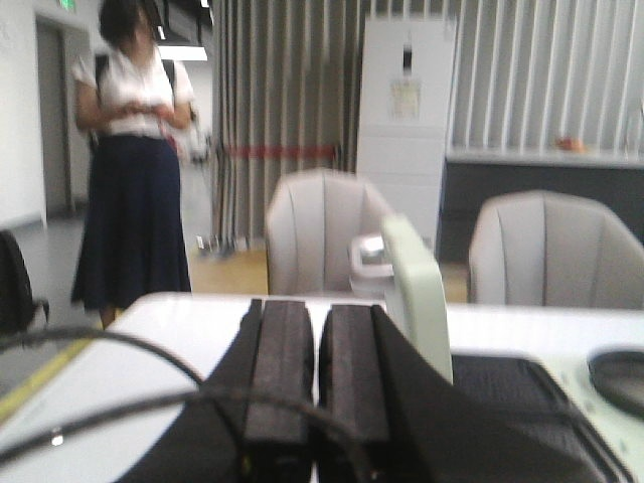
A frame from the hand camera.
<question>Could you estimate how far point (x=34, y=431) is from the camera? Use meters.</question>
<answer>0.529m</answer>
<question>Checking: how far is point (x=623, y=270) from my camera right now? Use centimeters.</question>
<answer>131.1cm</answer>
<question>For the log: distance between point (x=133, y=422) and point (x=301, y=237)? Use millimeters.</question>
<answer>1244mm</answer>
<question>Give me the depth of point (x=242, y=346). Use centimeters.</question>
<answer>9.5cm</answer>
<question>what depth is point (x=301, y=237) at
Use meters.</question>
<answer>1.784m</answer>
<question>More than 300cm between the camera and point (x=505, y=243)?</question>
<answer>no</answer>
